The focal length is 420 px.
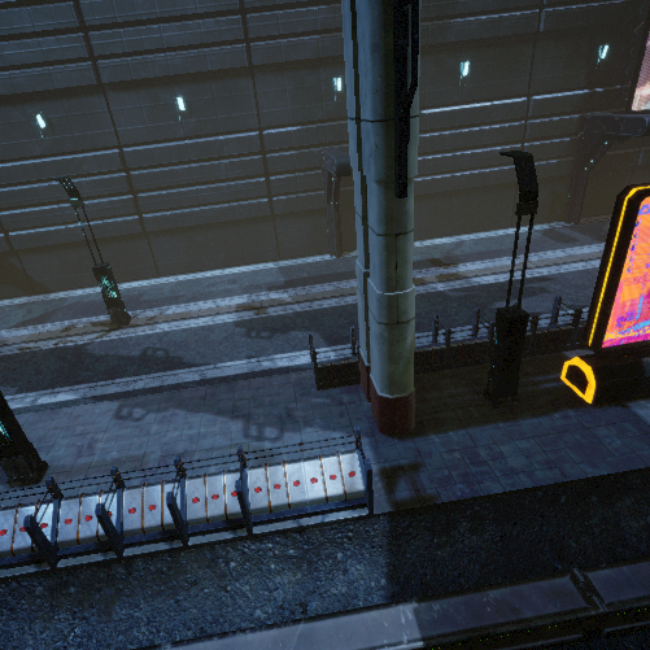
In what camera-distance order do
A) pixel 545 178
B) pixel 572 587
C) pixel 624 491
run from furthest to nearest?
pixel 545 178 > pixel 624 491 > pixel 572 587

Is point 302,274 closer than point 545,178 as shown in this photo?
Yes

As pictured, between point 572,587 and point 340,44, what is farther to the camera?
point 340,44

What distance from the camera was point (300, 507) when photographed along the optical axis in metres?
7.97

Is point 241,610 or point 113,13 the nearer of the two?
point 241,610

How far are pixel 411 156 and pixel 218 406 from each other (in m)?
7.82

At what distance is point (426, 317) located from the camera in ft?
47.2

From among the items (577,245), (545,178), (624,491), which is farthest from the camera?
(545,178)

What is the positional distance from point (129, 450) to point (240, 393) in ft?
10.2

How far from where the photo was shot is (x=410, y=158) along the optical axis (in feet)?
22.1

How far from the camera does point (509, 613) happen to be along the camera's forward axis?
21.9 feet

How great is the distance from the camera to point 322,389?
11359 mm

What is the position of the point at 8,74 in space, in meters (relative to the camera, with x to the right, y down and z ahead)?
(-12.15, -9.61, 15.29)

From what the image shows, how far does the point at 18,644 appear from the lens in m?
7.12

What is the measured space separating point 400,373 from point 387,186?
12.4ft

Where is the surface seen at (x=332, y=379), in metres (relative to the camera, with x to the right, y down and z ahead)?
(0.19, 1.47, 11.28)

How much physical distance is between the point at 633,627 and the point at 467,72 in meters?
19.2

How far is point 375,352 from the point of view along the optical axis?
29.1 ft

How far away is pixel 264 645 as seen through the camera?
6.48 m

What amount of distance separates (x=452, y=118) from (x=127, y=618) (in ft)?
67.2

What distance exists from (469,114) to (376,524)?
699 inches

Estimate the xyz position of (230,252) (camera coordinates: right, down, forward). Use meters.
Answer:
(-4.67, -3.57, 20.12)

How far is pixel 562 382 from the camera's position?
1087 centimetres
